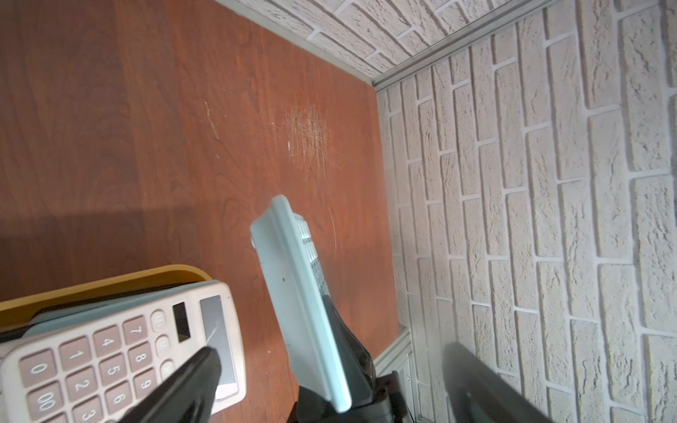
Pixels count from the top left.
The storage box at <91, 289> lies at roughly 20.9 centimetres from the camera.
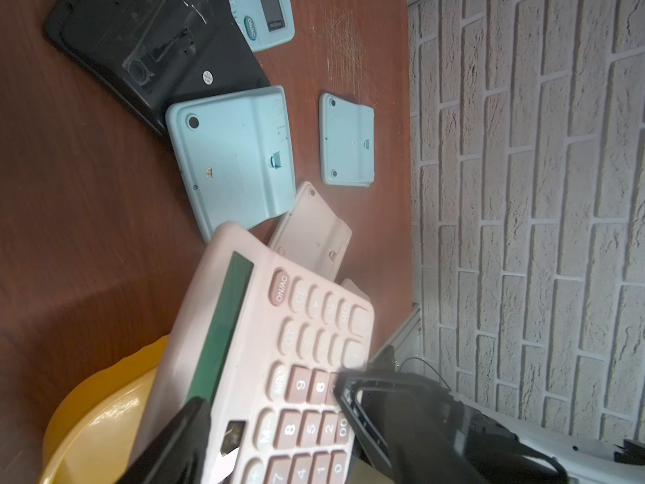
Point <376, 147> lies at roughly 54.7 centimetres from the camera.
